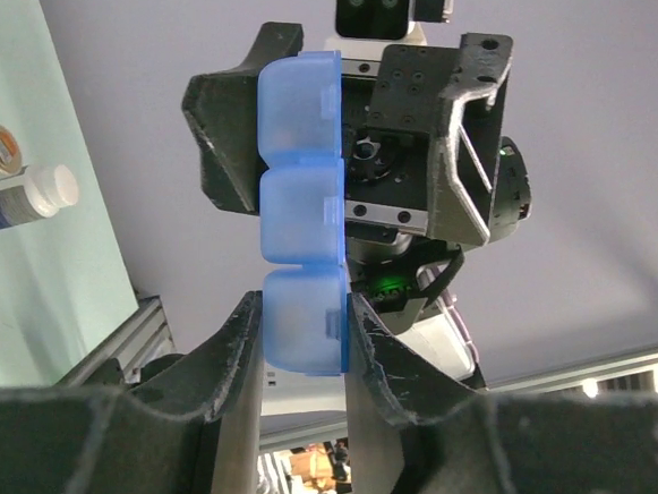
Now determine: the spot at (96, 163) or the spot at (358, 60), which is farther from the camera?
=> the spot at (96, 163)
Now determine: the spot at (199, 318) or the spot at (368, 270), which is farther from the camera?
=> the spot at (199, 318)
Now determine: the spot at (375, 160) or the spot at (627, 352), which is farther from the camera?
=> the spot at (627, 352)
